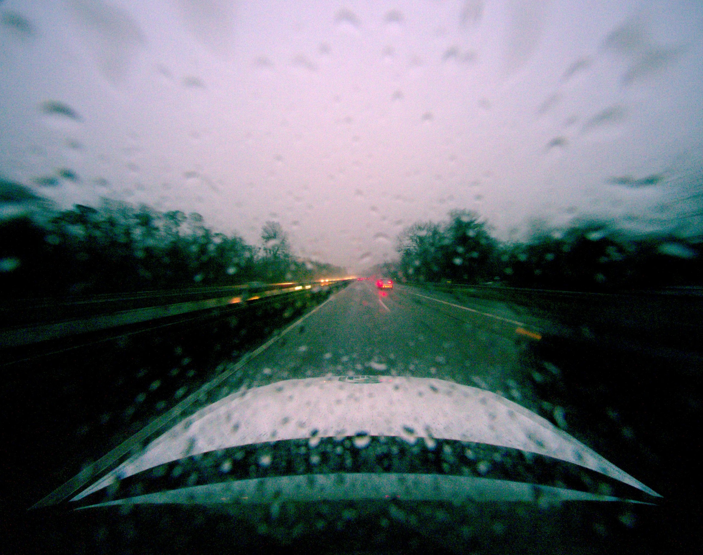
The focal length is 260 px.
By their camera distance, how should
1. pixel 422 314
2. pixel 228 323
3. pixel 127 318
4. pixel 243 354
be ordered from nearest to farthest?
pixel 127 318, pixel 243 354, pixel 228 323, pixel 422 314

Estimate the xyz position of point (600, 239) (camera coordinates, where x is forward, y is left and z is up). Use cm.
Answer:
(1878, -1741, 260)

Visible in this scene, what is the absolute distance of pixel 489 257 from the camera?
2776 inches

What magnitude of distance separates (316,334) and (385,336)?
6.00ft

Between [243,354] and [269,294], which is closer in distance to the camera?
[243,354]

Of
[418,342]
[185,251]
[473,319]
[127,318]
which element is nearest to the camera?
[127,318]

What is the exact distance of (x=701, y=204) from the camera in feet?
43.8

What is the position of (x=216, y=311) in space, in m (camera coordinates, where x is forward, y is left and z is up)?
(6.18, 3.28, -0.83)

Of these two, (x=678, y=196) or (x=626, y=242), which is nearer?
(x=678, y=196)

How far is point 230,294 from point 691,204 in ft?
73.3

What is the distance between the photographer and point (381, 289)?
31.9 metres

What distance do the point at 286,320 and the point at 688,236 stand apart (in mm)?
20444

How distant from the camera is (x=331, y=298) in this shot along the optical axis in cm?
1956

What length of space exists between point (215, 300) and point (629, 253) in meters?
25.8

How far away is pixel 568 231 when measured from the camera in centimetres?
2161

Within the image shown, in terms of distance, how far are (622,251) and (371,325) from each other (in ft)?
69.5

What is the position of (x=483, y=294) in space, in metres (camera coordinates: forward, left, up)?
(20.43, -9.90, -1.46)

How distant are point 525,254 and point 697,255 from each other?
51.2 ft

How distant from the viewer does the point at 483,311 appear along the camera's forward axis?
37.4 feet

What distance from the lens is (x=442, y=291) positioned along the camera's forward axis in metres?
30.6

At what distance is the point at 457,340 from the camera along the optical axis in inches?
246

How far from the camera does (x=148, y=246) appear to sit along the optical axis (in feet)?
191
